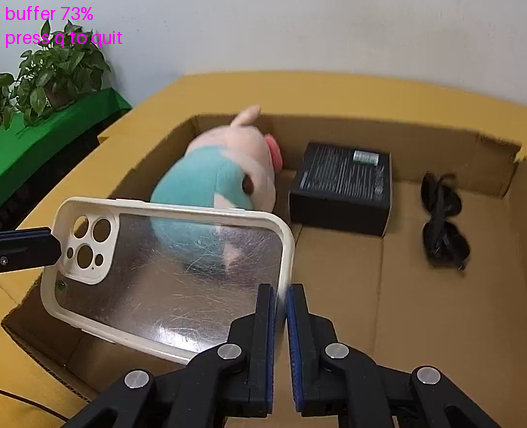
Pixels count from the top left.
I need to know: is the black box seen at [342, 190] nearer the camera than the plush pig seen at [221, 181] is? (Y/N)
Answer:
N.
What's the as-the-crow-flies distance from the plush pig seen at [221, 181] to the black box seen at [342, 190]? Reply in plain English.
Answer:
The distance is about 12.2 cm.
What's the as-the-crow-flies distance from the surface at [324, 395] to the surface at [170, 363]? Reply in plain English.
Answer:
It comes to 19.6 cm.
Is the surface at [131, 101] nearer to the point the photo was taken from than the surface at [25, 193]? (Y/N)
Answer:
N.
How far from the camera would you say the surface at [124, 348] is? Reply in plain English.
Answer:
Somewhere near 23.3 cm.
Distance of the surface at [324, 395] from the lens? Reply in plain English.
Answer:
The depth is 6.6 cm.
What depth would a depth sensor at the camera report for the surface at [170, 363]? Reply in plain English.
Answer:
Its depth is about 22.0 cm.
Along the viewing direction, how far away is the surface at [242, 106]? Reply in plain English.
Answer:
The surface at [242, 106] sits about 59.5 cm away.
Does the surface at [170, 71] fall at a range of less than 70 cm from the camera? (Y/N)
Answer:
N.
